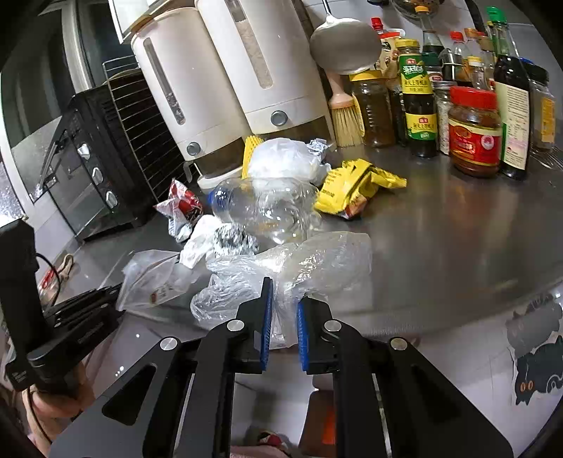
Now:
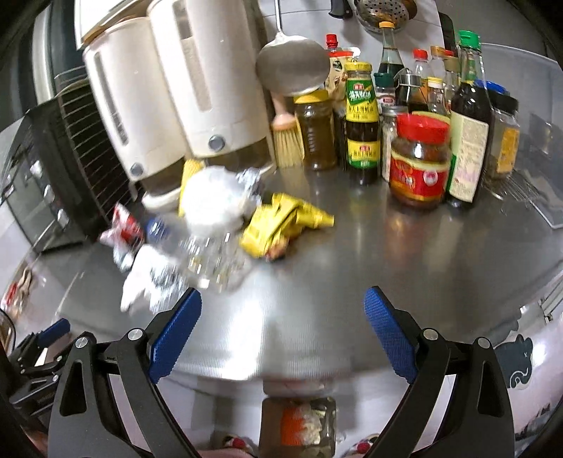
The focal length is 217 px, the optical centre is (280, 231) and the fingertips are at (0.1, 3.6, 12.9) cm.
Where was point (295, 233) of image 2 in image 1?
[369, 194]
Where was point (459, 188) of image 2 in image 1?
[512, 156]
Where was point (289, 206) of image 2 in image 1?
[364, 167]
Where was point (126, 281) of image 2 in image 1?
[183, 250]
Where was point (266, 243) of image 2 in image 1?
[344, 201]
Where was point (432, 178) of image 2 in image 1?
[489, 143]
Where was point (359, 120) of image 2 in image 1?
[416, 93]
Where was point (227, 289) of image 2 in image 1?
[304, 244]
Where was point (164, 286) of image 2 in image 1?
[233, 246]
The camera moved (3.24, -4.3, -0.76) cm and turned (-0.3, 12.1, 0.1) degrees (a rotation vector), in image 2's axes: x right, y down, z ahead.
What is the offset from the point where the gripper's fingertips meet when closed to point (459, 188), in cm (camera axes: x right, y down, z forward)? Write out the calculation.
In image 1: (512, 156)
Lens distortion: too large to triangulate
Depth by eye ≈ 21.1 cm
Right of the camera ≈ 23.7 cm
Down from the camera ≈ -5.7 cm
Offset = (right, down, depth) − fingertips = (23.7, -5.7, 21.1) − (0.1, 3.6, 12.9) = (23.6, -9.3, 8.2) cm
Would the fingertips close on that exact spot? no
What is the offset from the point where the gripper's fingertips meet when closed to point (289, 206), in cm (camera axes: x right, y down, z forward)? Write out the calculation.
In image 1: (364, 167)
Lens distortion: too large to triangulate
Depth by eye ≈ 22.9 cm
Right of the camera = (x − centre x) × depth ÷ focal length = (289 − 280) × 22.9 ÷ 217 = 0.9 cm
Down from the camera = (y − centre y) × depth ÷ focal length = (206 − 231) × 22.9 ÷ 217 = -2.6 cm
Offset = (right, down, depth) − fingertips = (0.9, -2.6, 22.9) − (0.1, 3.6, 12.9) = (0.8, -6.2, 10.0) cm
Would the fingertips close on that exact spot? no
